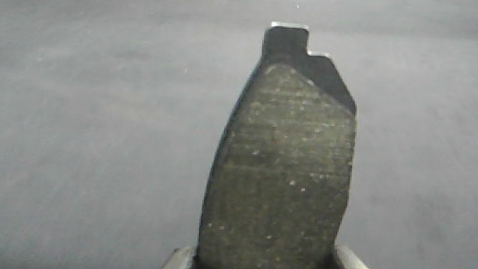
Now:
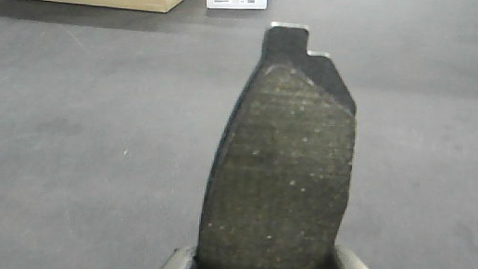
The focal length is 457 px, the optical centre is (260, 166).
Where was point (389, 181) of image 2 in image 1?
[380, 84]
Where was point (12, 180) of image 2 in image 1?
[108, 83]
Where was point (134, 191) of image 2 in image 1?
[198, 89]
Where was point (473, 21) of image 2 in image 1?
out of view
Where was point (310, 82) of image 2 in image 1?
moved
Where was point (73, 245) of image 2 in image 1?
[163, 116]
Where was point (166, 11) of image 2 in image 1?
out of view
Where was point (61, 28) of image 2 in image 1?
out of view
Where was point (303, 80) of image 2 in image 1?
moved
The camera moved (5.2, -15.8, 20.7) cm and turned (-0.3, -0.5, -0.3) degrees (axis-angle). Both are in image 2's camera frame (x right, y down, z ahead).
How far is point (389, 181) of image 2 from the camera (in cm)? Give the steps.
In image 1: (380, 84)
Lens distortion: small
With the camera's turn undone = (380, 84) rotated by (0.3, 0.5, 0.3) degrees = (385, 82)
Shift in y = 82 - 181 = -99 px
Pixels from centre = 82 - 166 = -84 px
Depth = (focal length * move down - pixels from centre * move ahead) / shift = (457 * (-15.8) - (-84) * 20.7) / (-99) = (-7220.6 - (-1738.8)) / (-99) = -5481.8 / (-99) = 55.4 cm
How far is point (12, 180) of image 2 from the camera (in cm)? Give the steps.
In image 1: (108, 83)
Lens distortion: small
With the camera's turn undone = (108, 83) rotated by (0.3, 0.5, 0.3) degrees = (113, 80)
Shift in x = 113 - 12 = 101 px
Pixels from centre = 113 - 260 = -147 px
Depth = (focal length * move right - pixels from centre * move ahead) / shift = (457 * 5.2 - (-147) * 20.7) / 101 = (2376.4 - (-3042.9)) / 101 = 5419.3 / 101 = 53.7 cm
